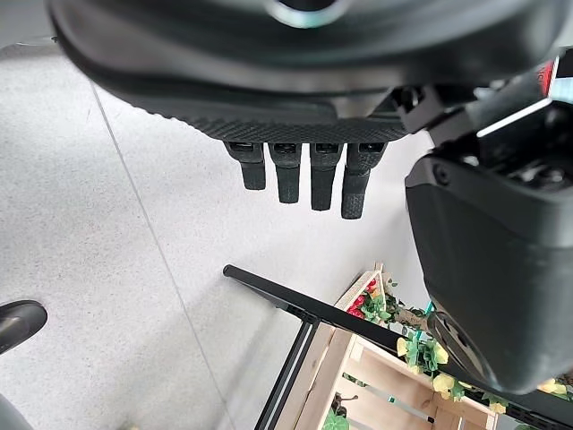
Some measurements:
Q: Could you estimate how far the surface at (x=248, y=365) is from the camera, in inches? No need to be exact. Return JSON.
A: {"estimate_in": 34}
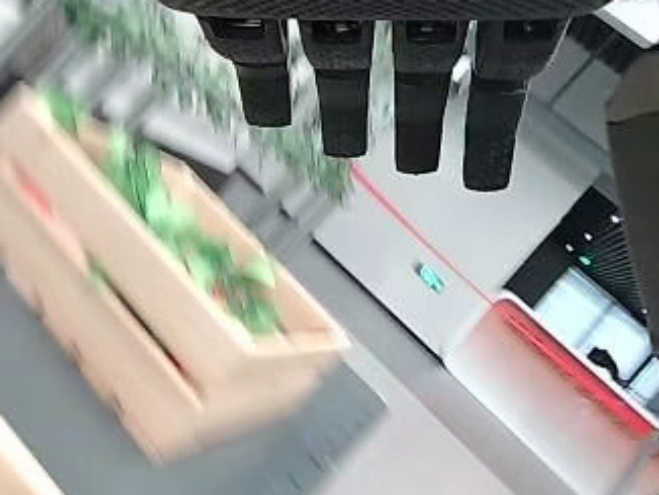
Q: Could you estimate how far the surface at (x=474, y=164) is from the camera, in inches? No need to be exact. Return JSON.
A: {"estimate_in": 7}
